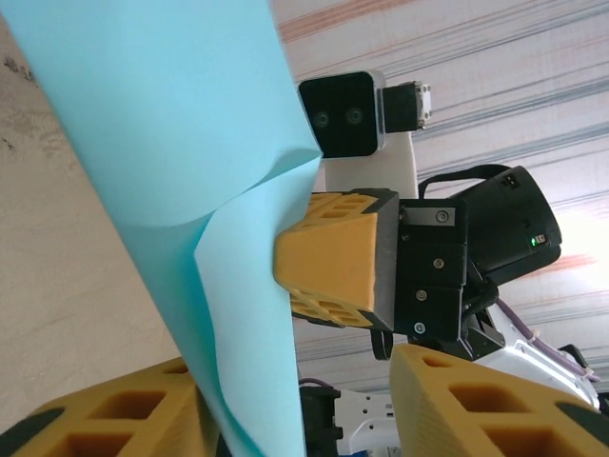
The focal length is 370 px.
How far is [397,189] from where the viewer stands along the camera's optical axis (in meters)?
0.193

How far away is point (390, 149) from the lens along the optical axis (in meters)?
0.188

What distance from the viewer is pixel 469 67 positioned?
594 millimetres

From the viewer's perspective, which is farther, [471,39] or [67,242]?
[471,39]

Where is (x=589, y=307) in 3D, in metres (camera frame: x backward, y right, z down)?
(-0.685, 0.540, 0.153)

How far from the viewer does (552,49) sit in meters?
0.568

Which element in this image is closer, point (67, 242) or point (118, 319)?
point (67, 242)

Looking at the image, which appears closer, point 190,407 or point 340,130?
point 190,407

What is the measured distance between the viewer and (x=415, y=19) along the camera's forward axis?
0.589m

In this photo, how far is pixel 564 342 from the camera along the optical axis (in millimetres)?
698

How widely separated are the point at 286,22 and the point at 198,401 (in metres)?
0.659

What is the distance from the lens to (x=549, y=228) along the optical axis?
8.62 inches

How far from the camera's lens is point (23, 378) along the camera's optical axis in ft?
0.834

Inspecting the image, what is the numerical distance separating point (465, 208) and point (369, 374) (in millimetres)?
725

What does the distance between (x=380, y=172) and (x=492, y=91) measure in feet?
1.715

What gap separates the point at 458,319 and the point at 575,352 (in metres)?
0.366

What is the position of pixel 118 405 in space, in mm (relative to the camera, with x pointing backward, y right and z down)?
(-71, -35, 34)
